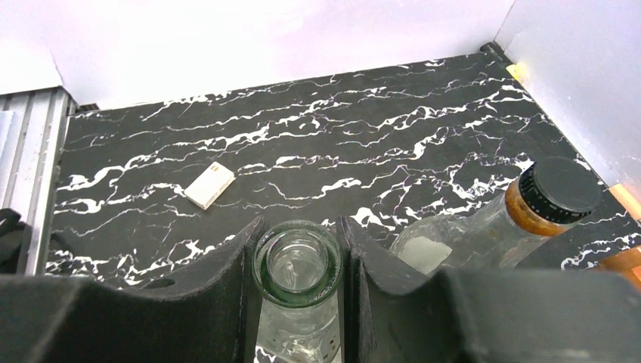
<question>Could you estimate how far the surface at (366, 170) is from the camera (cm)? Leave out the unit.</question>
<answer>43.8</answer>
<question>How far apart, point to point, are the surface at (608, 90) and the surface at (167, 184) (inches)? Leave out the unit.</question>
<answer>23.9</answer>
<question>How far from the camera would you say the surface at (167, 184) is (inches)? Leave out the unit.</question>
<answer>16.1</answer>
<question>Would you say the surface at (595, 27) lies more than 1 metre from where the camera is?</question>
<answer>No</answer>
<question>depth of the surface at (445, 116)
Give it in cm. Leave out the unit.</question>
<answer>49.9</answer>
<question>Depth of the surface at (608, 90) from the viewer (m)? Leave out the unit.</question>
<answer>0.449</answer>
